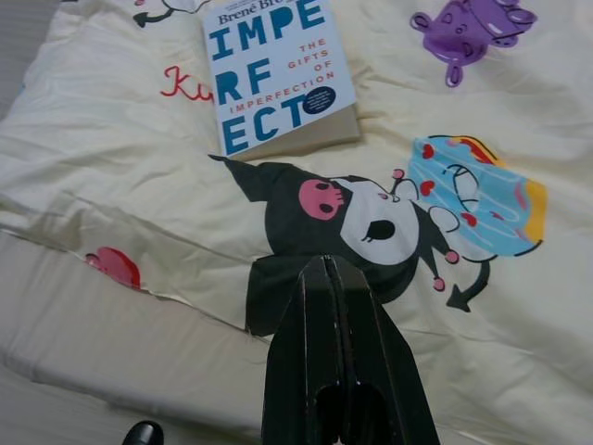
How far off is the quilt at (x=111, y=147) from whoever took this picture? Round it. That's 33 cm.
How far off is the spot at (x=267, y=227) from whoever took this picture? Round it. That's 31 cm.
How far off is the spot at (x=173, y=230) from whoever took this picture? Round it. That's 31 cm.
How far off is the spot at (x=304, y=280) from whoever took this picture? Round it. That's 9 cm.
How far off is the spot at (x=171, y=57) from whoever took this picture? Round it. That's 40 cm.
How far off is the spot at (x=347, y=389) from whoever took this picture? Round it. That's 7 cm.
